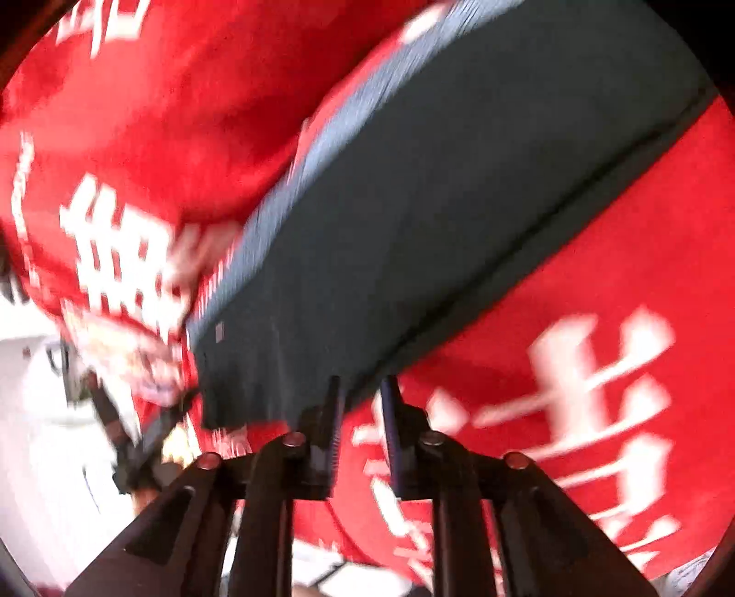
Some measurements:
Measure the pants at pixel [437, 220] to the spot at [393, 93], straight line.
[A] 131 mm
[B] 92 mm
Answer: B
What's the distance to the spot at [216, 375] from the camera position?
[A] 204 mm
[B] 348 mm
[C] 119 mm
Answer: B
Depth reading at the pants at pixel [437, 220]?
[A] 266 mm
[B] 131 mm
[C] 543 mm
[D] 1108 mm
Answer: B
From the camera's viewpoint, is the spot at [426, 211] closer in than the spot at [159, 293]?
[A] Yes
[B] No
Answer: A
I'm trying to tell which is farther from the camera, the spot at [588, 252] or the spot at [500, 385].
[A] the spot at [500, 385]
[B] the spot at [588, 252]
Answer: A
Depth reading at the spot at [393, 93]?
[A] 21 mm
[B] 73 mm
[C] 39 mm
[D] 136 mm
Answer: D
Give the 3D distance separating the spot at [159, 293] and the spot at [216, 375].
[A] 222 mm
[B] 513 mm
[C] 781 mm
[D] 337 mm
Answer: A
